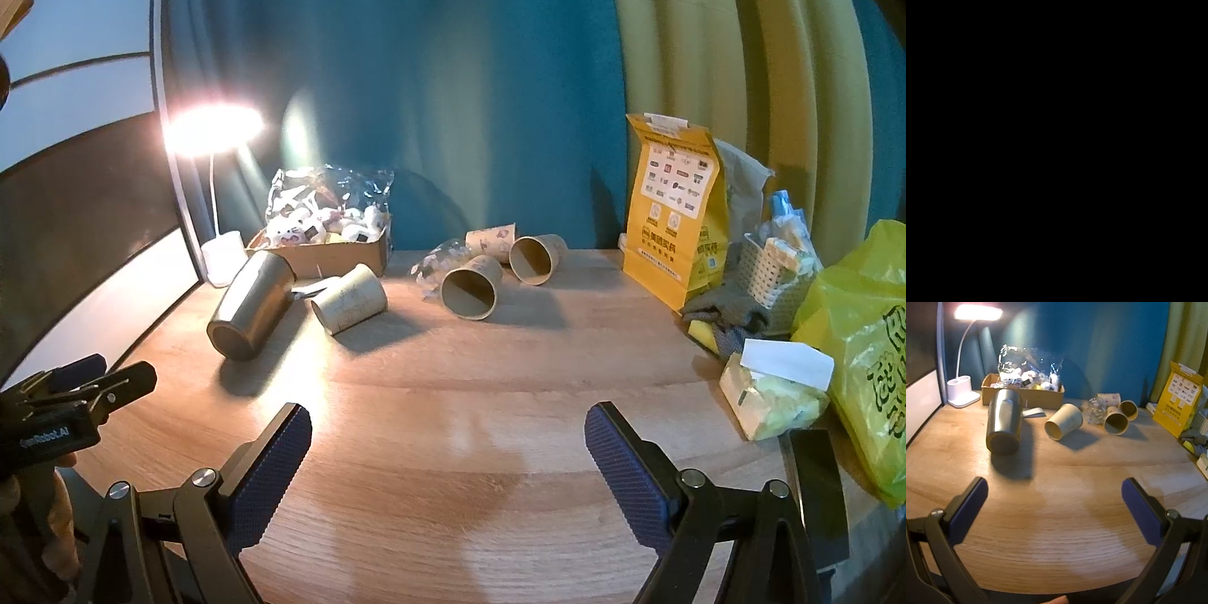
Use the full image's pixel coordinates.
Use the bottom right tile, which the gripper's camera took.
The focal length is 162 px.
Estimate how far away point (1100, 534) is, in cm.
21.4
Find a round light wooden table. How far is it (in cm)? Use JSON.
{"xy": [1054, 527], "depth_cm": 21.9}
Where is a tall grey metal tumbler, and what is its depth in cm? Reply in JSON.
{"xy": [1004, 422], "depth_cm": 30.1}
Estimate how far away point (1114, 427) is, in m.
0.478
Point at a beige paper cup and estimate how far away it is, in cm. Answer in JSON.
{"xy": [1064, 425], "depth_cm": 36.5}
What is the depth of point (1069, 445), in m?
0.382
